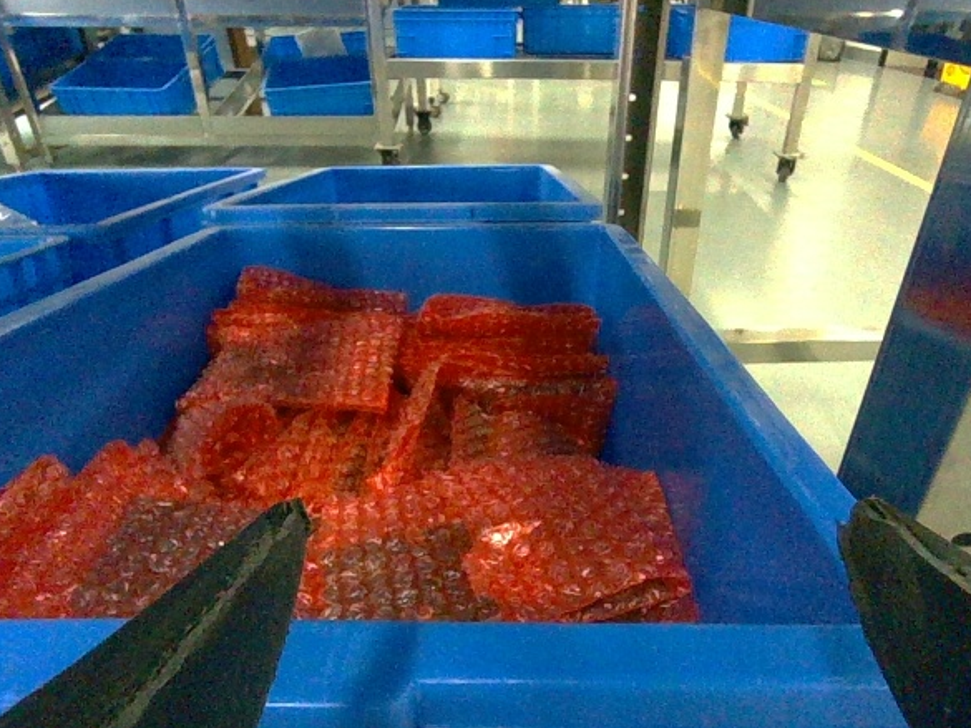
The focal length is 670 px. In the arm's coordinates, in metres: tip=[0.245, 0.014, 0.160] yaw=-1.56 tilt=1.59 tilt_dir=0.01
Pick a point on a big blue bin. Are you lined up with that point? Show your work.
Big blue bin: at (87, 367)
Where the gripper would land, going straight down: (554, 717)
Gap right in the picture ≈ -0.245 m
Gap up in the picture ≈ 0.242 m
Picture right, in the arm's axes = (cos(yaw), sin(yaw)) = (cos(-1.56), sin(-1.56)) = (0.011, -1.000)
Picture up, in the arm's axes = (-sin(yaw), cos(yaw)) = (1.000, 0.011)
Move = gap right * picture right + gap up * picture up = -0.245 * (0.011, -1.000) + 0.242 * (1.000, 0.011) = (0.239, 0.248) m
Target = tip + move = (0.245, 0.014) + (0.239, 0.248) = (0.484, 0.262) m
Length of the move = sqrt(0.239^2 + 0.248^2) = 0.344 m
Lined up (within 0.02 m)? 0.344 >= 0.02, so no
